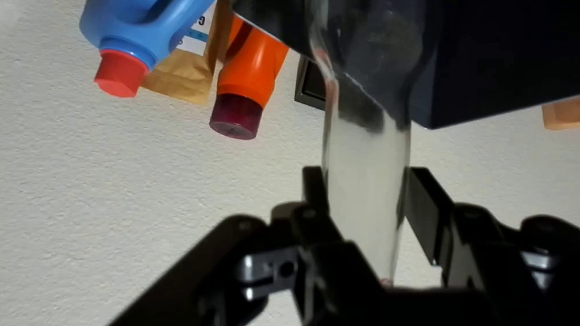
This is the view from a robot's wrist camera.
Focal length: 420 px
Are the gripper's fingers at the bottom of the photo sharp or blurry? The gripper's fingers look dark and blurry.
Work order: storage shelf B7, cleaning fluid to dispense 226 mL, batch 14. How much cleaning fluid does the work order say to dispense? The work order says to dispense 226 mL of cleaning fluid.
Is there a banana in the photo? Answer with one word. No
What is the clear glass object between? The gripper's two black fingers
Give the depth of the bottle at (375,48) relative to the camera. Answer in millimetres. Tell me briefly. Somewhere near 159mm.
